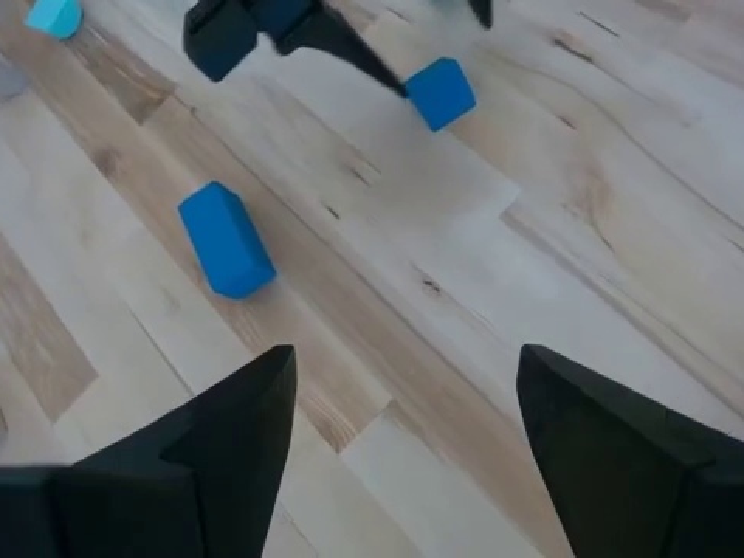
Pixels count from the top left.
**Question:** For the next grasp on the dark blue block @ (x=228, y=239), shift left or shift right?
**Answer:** Left

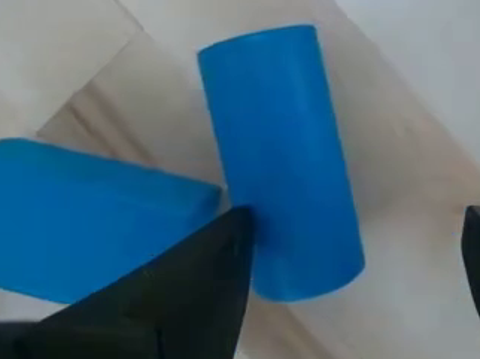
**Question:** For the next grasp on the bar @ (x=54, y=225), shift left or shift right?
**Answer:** Left

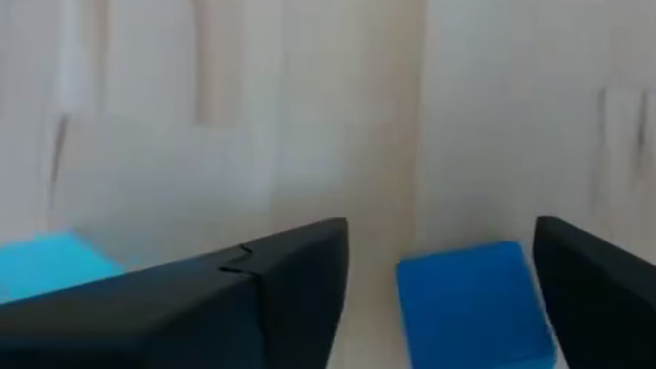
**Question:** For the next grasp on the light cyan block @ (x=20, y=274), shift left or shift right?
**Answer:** Left

